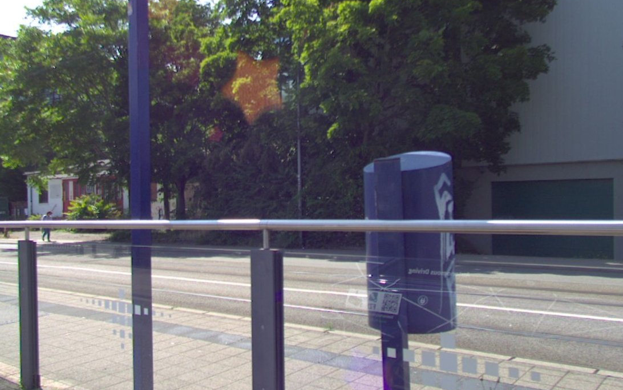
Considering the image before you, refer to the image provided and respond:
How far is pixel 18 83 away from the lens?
22.4 metres

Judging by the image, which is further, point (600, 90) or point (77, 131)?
point (77, 131)

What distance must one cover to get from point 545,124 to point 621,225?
4116 mm

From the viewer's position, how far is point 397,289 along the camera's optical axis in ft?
27.7

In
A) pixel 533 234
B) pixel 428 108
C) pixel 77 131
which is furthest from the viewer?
pixel 77 131

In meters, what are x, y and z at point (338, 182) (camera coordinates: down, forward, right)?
(-0.38, 18.76, 0.83)

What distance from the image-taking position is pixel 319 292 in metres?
8.15

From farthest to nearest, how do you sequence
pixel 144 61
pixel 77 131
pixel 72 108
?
pixel 72 108, pixel 77 131, pixel 144 61

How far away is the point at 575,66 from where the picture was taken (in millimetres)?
20847

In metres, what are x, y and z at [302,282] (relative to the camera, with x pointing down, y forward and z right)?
(1.39, 9.27, -0.16)

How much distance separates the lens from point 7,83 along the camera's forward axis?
74.2 ft

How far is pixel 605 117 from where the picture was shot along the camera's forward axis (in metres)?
20.3

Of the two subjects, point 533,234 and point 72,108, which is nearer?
point 533,234

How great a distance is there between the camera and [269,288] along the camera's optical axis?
28.2ft

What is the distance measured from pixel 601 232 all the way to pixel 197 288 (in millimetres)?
16495

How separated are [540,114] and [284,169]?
9330 mm

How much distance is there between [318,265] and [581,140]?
42.5ft

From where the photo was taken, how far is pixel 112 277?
10499 millimetres

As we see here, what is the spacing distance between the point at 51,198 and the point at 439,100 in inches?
1264

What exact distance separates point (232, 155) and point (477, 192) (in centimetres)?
953

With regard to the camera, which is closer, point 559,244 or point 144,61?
point 144,61

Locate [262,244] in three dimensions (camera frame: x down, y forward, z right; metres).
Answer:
(1.75, 20.48, -1.82)

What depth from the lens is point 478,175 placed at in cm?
2283
